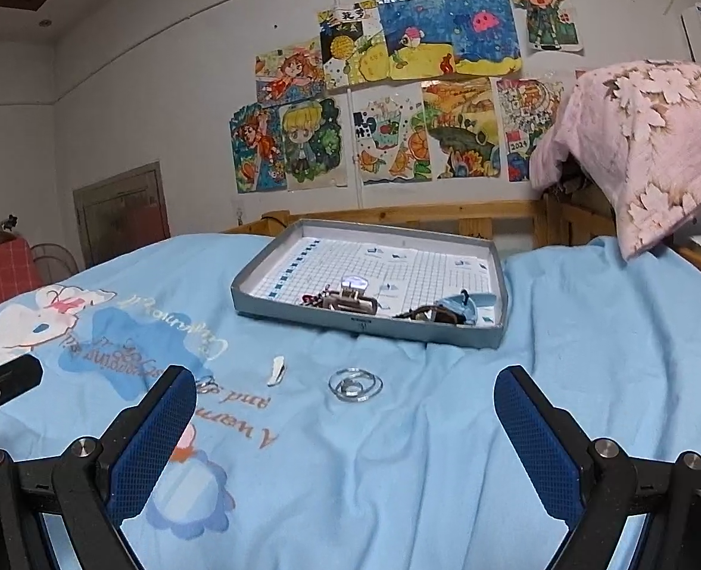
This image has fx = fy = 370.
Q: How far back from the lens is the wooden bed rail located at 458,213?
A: 47.5 in
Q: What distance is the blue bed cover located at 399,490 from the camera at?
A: 8.1 in
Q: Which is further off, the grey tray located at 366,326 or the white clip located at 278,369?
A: the grey tray
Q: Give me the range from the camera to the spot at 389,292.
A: 19.6 in
